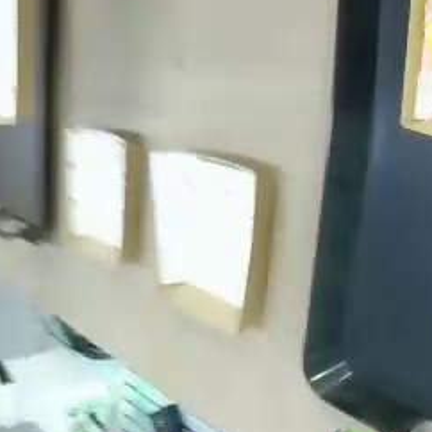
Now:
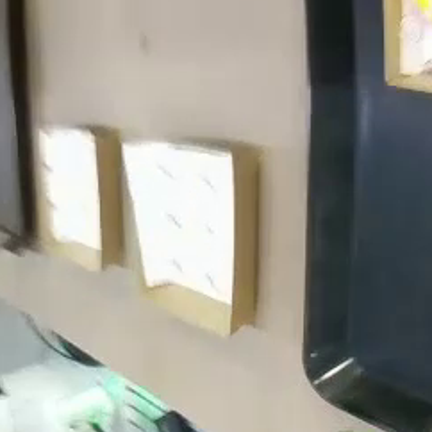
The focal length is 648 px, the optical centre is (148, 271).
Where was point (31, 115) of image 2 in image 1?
[58, 112]
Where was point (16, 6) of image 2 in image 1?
[53, 6]
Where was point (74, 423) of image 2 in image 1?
[72, 412]
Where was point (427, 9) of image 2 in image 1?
out of view
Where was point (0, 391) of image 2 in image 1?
[6, 375]
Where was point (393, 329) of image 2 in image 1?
[386, 340]
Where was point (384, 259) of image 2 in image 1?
[383, 278]
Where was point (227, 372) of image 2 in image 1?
[230, 368]
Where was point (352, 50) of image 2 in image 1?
[371, 92]
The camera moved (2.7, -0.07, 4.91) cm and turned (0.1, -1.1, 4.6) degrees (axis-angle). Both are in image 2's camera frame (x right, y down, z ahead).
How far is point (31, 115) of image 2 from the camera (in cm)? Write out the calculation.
In image 1: (58, 112)
Lens distortion: too large to triangulate
Depth by eye ≈ 77.3 cm
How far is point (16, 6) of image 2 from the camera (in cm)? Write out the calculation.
In image 1: (53, 6)
Lens distortion: too large to triangulate
Depth by eye ≈ 74.3 cm
